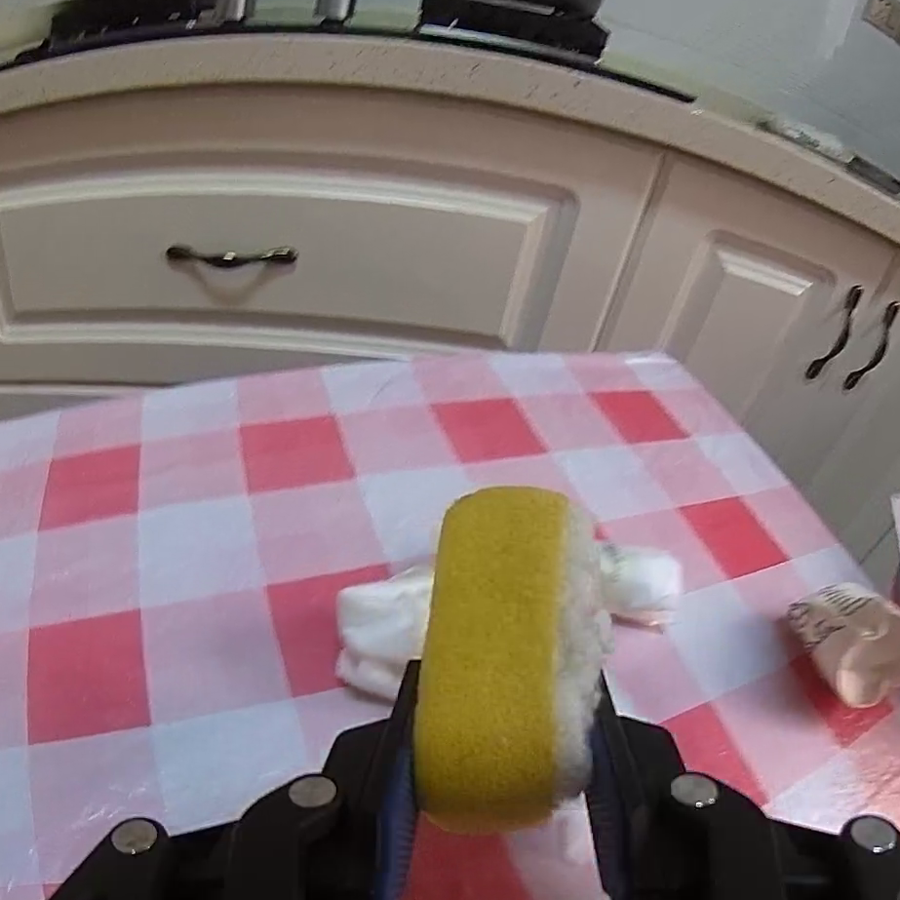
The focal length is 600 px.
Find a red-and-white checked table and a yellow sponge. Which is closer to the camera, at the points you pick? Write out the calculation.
Red-and-white checked table: at (20, 593), depth ≈ 20.8 cm
Yellow sponge: at (503, 661), depth ≈ 10.0 cm
Comparison: 10.0 < 20.8
Closer to the camera: yellow sponge
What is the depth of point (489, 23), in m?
0.493
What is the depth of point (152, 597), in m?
0.228
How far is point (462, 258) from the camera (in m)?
0.507
